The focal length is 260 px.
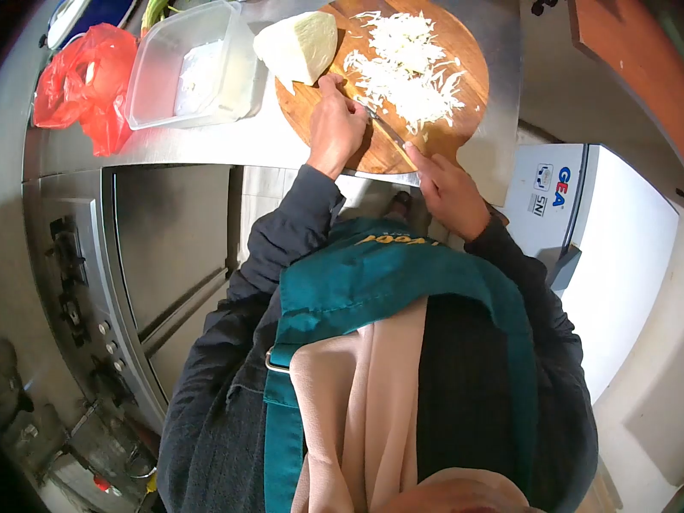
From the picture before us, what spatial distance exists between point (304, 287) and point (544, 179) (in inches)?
25.17

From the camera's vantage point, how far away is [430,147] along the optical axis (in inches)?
13.15

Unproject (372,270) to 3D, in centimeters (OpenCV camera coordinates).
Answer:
(2.6, 1.2, 22.9)

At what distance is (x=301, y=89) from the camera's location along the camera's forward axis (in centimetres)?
32.3

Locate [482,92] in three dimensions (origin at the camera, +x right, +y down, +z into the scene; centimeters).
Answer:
(20.2, -24.2, 29.2)

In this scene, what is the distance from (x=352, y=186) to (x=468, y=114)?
0.93m

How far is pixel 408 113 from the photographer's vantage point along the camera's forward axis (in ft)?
1.03

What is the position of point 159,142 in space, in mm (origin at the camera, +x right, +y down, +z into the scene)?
(-350, -213, 376)

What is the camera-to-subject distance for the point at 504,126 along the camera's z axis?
1.053 ft

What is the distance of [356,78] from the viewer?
0.31m

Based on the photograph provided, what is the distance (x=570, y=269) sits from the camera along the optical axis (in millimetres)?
371

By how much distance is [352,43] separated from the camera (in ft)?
0.96

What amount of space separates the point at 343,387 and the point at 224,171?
1129mm

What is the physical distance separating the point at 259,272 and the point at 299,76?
0.912 feet

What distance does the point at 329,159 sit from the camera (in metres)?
0.27

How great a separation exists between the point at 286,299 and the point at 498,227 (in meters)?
0.25

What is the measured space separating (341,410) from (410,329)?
67 mm

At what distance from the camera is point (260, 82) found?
336 millimetres
